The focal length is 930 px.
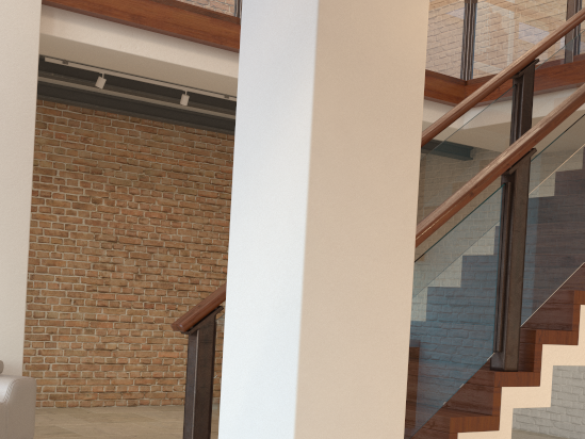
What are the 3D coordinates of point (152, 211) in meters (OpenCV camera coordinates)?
(-1.47, -0.07, 10.00)

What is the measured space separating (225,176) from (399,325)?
7642mm

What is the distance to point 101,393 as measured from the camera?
956 cm

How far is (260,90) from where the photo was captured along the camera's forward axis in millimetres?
3096

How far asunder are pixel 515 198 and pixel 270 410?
1684 millimetres

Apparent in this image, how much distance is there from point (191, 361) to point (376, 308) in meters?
1.43

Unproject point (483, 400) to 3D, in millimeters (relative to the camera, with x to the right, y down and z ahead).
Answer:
(825, 779, 3925)

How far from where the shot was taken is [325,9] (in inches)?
114

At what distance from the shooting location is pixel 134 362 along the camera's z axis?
978cm

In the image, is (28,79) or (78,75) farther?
(78,75)

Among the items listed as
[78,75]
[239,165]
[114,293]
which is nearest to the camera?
[239,165]

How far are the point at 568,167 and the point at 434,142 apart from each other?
5.92 metres

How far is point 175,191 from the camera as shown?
10161 mm

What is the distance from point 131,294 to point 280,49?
711 centimetres

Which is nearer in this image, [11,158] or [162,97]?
[11,158]

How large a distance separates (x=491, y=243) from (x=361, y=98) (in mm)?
1292

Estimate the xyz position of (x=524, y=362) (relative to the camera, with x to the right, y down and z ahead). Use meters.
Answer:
(1.04, 0.64, 4.08)

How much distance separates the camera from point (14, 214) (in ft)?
20.0

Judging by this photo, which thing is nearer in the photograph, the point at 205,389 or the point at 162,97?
the point at 205,389

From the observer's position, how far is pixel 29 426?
5.43m

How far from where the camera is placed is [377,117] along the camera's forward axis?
2.99 m

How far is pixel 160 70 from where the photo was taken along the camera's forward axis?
284 inches

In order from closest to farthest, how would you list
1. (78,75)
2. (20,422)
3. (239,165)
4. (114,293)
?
1. (239,165)
2. (20,422)
3. (78,75)
4. (114,293)
